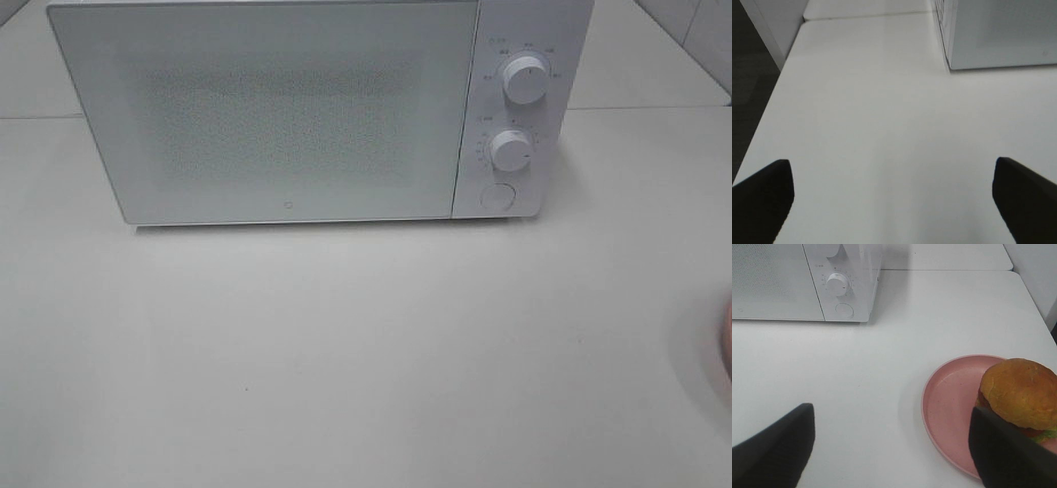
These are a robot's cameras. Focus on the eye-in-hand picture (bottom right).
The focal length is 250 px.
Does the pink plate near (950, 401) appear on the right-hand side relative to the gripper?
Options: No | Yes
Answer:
Yes
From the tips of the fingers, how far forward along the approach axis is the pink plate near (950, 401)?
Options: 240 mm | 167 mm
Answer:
240 mm
